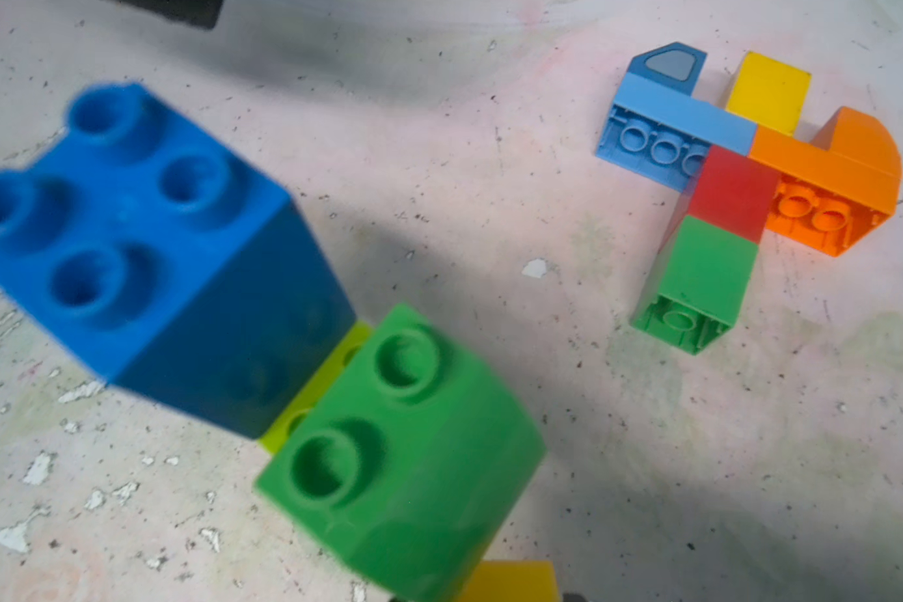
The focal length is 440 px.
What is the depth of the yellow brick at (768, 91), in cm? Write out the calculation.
True size: about 3.2 cm
Edge pixels: (735, 79), (802, 105)
Size in the image = sqrt((802 - 735)^2 + (105 - 79)^2) = 72 px
Depth = focal length * true size / size in the image = 440 * 3.2 / 72 = 19.6 cm
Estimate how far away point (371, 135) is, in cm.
23.6
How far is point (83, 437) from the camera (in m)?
0.184
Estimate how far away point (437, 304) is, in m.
0.206
